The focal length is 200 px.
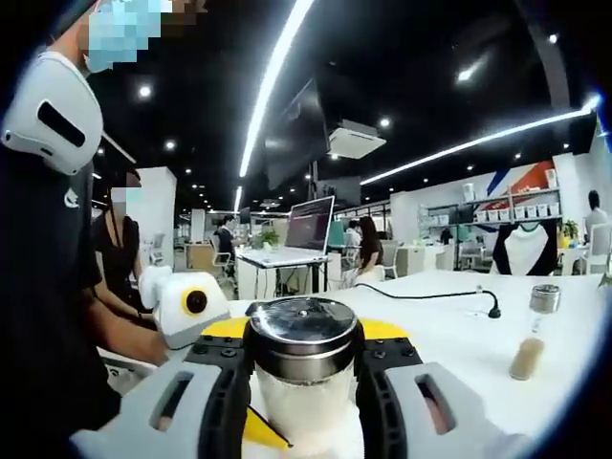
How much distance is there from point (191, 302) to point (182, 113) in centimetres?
358.8

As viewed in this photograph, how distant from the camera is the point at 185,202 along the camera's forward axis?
5.538 m

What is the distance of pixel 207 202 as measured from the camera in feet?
19.093

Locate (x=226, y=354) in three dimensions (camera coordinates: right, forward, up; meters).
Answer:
(-0.030, 0.064, -0.049)

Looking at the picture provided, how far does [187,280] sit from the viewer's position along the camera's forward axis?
0.153m

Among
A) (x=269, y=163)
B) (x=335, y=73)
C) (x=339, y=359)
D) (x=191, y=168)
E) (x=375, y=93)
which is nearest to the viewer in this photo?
(x=339, y=359)

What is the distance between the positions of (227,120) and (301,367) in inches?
143.38

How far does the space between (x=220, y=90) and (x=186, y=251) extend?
460.4 centimetres

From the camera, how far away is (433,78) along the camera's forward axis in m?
1.681

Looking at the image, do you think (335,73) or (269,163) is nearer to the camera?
(269,163)

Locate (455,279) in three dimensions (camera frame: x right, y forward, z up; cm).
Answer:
(68.3, 70.5, -22.6)

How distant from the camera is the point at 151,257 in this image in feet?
10.640

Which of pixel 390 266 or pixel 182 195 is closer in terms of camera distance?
pixel 390 266

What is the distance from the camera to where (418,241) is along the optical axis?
3593mm

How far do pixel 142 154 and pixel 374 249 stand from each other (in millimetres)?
5179

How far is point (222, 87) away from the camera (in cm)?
210.5

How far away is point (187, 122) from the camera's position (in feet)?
9.077

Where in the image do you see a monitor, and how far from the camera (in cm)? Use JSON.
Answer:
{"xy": [312, 225], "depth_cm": 87.4}
